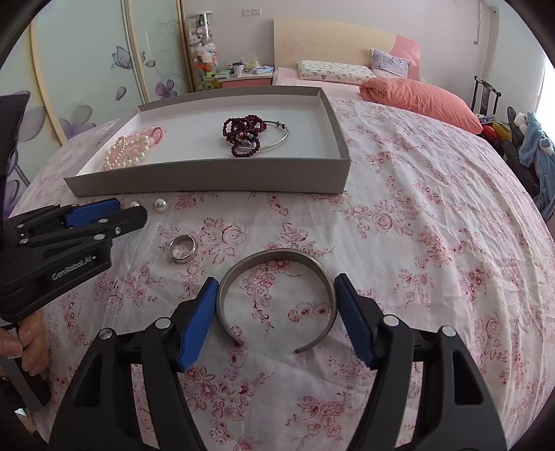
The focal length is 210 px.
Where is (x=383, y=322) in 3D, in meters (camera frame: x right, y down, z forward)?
(0.041, 0.037, 0.068)

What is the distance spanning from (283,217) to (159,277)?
101mm

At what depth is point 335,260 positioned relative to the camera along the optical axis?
5.32 inches

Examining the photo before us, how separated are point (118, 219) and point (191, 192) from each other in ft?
0.241

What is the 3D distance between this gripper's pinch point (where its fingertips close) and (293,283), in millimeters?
9

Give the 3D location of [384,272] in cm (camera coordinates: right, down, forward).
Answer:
(7.2, 3.2, 12.8)

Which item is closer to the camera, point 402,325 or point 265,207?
point 402,325

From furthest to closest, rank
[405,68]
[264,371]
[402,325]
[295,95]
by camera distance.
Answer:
[405,68]
[295,95]
[264,371]
[402,325]

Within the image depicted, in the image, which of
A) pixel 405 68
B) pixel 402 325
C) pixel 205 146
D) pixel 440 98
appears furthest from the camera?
pixel 405 68

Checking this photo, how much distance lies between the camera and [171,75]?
4.584ft

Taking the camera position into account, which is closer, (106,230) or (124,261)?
(106,230)

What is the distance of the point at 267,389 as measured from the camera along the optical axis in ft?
0.288

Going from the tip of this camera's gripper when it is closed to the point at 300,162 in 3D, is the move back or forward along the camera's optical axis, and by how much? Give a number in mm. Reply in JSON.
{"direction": "forward", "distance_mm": 19}

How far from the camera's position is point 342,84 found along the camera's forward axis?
132.7 centimetres

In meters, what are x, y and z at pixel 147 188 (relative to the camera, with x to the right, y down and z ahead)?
(-0.124, -0.035, 0.176)

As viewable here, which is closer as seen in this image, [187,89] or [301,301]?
[301,301]

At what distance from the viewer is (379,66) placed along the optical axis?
56.18 inches

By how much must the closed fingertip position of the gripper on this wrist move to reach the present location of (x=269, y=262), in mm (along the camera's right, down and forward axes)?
(-6, -12, 7)

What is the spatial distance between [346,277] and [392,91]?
1.131 m

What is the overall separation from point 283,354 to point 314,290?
0.140 feet

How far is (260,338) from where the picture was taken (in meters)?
0.106

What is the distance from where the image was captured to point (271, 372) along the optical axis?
0.309 feet

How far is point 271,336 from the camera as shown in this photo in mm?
107

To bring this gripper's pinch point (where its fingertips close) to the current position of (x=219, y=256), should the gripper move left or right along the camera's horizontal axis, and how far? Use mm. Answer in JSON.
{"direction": "left", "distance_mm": 40}

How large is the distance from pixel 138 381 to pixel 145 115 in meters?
0.404

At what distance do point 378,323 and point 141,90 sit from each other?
176.9cm

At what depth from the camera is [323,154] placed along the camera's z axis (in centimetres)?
20.6
